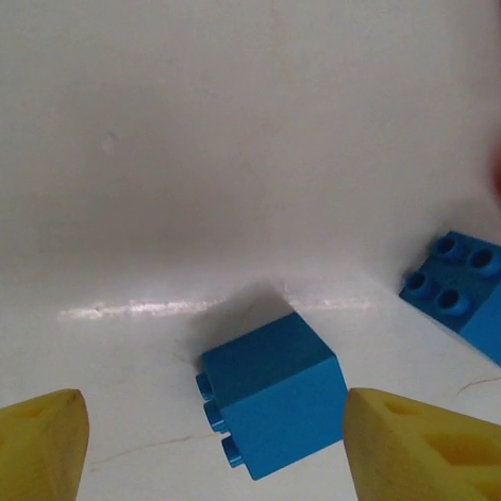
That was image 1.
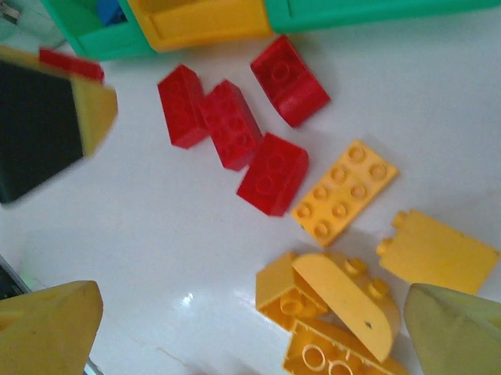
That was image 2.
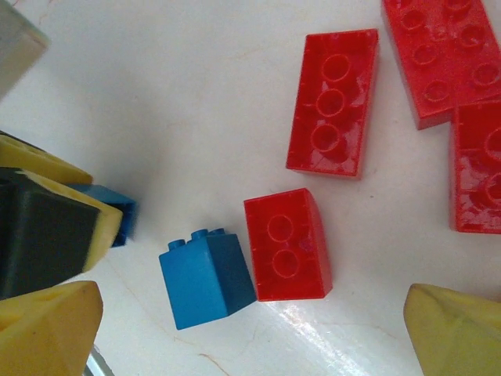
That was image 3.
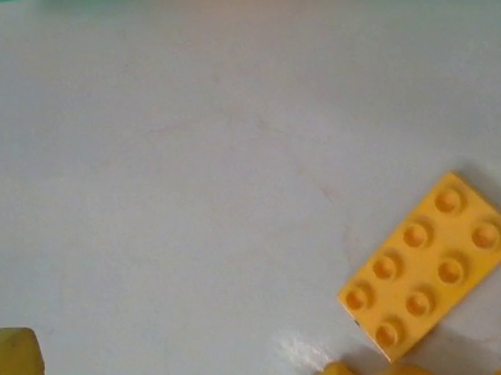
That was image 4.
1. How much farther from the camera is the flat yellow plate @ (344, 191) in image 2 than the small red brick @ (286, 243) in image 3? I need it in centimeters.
4.4 cm
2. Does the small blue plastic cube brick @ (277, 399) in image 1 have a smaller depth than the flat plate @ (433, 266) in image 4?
yep
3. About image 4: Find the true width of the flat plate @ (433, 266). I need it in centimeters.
3.1 cm
